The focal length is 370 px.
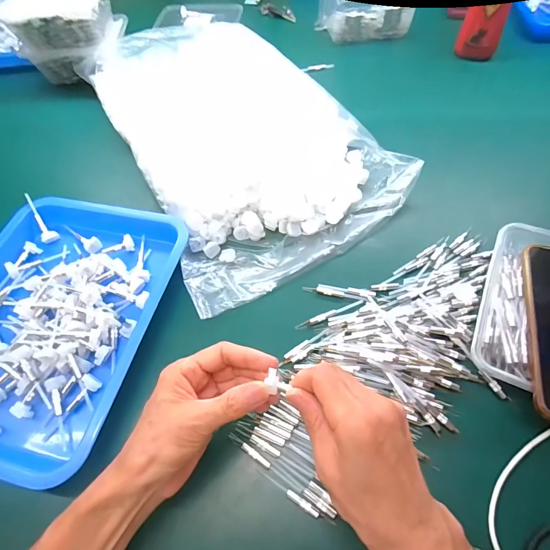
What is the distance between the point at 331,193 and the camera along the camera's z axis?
1.453ft

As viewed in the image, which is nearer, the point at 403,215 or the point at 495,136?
the point at 403,215

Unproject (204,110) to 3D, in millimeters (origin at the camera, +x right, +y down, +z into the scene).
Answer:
(-103, -242, 540)

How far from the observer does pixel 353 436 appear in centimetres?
22.2

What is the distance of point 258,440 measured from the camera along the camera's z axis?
319 millimetres

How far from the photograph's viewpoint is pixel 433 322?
36.0cm

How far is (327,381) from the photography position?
9.62 inches

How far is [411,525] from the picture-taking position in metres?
0.218

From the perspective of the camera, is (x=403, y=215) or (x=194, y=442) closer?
(x=194, y=442)

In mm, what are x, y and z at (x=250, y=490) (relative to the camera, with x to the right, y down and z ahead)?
(-20, 175, 300)

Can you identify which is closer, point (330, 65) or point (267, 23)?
point (330, 65)

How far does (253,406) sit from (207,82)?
1.651 ft

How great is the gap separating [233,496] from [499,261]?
33.0cm

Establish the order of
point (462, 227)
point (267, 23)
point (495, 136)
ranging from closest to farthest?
point (462, 227), point (495, 136), point (267, 23)

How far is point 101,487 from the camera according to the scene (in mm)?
249

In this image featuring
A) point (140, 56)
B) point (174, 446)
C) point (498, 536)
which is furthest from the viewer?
point (140, 56)

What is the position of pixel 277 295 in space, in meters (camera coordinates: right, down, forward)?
(0.002, 0.022, 0.400)

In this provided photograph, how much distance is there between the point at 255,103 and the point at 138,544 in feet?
1.743

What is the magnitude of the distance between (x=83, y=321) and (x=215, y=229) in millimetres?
167

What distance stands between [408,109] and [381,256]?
1.029 ft

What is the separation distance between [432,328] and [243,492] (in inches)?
8.73

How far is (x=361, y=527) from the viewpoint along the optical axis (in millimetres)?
219

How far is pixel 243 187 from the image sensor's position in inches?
17.77
